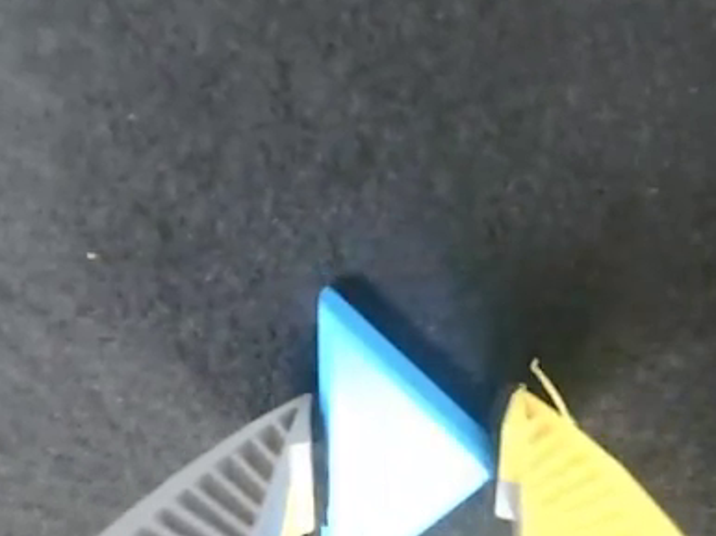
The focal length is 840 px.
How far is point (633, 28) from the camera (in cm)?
9.1
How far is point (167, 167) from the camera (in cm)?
9.7
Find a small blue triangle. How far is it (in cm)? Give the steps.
Pixel: (407, 453)
Endpoints: (326, 444), (490, 441)
Span in pixels = √((490 − 326)² + (444 − 441)²) = 164 px
Actual span ≈ 2.2 cm
Depth = focal length × actual span / span in pixels = 840 × 2.2 / 164 = 11.3 cm
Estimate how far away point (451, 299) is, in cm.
10.5
